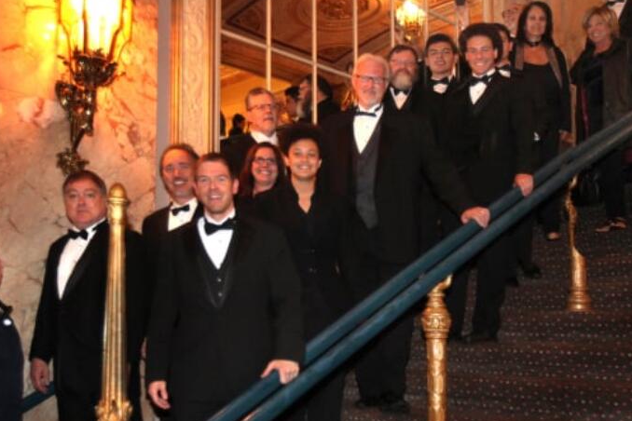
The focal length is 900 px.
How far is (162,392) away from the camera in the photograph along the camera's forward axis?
289cm

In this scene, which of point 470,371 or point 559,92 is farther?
point 559,92

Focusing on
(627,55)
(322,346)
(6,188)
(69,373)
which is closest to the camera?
(322,346)

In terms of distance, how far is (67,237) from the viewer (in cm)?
385

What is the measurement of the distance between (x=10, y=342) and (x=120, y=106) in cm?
184

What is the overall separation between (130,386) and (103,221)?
0.71 meters

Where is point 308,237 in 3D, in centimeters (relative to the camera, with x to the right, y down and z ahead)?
(-3, 11, 361)

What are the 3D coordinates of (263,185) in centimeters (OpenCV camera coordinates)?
(-22, -10, 371)

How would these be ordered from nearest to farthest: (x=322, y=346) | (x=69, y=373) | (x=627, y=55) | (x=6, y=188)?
(x=322, y=346)
(x=69, y=373)
(x=6, y=188)
(x=627, y=55)

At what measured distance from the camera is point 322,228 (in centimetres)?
367

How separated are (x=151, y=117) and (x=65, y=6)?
755 mm

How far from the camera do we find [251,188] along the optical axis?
12.4 ft

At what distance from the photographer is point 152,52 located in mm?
5137

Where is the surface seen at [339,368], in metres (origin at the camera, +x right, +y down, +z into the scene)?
(0.09, 0.62, 3.49)

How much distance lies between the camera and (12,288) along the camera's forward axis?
4.38 meters

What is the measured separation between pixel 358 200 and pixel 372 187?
0.08 m

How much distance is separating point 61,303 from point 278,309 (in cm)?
113

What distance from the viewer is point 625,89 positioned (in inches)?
211

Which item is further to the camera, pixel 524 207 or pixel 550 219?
pixel 550 219

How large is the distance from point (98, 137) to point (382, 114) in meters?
1.65

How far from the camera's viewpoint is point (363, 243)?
12.9 ft

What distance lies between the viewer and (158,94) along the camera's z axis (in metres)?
5.15

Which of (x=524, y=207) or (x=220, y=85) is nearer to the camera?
(x=524, y=207)
